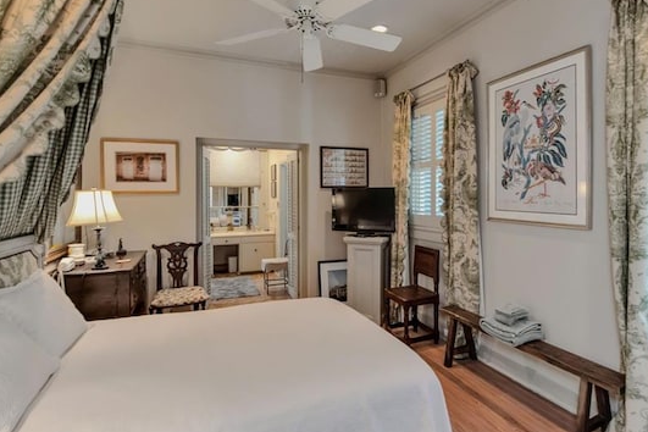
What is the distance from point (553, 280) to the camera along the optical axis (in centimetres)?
248

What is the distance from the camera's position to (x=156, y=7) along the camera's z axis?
121 inches

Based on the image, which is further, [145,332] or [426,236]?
[426,236]

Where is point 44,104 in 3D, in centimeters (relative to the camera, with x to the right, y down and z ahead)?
(-90, -36, 125)

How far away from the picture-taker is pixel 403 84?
4.24m

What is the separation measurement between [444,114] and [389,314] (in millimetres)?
2190

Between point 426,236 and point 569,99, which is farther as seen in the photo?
point 426,236

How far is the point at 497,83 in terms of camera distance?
288cm

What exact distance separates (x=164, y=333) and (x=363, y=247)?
2510 millimetres

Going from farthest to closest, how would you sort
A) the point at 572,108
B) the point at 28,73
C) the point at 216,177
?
the point at 216,177 > the point at 572,108 > the point at 28,73

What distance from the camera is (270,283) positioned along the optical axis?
574cm

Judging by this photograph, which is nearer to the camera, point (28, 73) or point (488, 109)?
point (28, 73)

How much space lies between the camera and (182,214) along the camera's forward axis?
13.3 feet

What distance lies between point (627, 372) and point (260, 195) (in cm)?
654

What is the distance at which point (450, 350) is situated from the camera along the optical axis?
10.1ft

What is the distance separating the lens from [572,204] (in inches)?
90.8

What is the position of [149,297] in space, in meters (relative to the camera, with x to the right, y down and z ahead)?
(-1.81, 0.85, 4.03)

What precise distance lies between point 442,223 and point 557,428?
1.77 m

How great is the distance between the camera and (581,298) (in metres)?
2.28

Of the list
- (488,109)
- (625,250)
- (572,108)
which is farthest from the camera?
(488,109)

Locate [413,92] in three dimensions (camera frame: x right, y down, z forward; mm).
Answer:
(983, -1358, 4023)

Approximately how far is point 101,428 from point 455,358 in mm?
2773

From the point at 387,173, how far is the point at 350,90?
112 centimetres
